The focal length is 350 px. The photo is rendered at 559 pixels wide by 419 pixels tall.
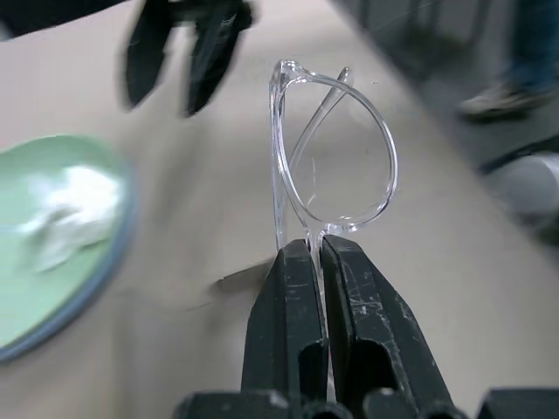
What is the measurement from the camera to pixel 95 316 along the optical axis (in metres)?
0.227

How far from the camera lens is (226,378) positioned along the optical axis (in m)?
0.197

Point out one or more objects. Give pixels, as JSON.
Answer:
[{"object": "glasses", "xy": [333, 148]}]

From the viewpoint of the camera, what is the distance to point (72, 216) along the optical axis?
0.266 m

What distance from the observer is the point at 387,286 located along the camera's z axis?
7.1 cm

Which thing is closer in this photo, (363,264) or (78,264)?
(363,264)

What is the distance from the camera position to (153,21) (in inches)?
8.44

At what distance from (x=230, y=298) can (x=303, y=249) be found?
0.147 metres

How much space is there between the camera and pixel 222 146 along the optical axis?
0.285 metres

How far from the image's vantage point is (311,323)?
63 millimetres

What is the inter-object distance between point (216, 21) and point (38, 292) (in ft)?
0.693

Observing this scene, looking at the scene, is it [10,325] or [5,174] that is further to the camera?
[5,174]

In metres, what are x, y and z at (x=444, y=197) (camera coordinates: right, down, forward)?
(0.111, -0.011, 0.235)

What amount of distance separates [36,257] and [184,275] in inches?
4.69

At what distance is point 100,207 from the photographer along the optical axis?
0.860 feet

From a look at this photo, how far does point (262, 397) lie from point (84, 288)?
0.729ft

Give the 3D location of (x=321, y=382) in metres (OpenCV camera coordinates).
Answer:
(0.007, 0.031, 0.063)

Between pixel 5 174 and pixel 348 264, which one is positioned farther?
pixel 5 174
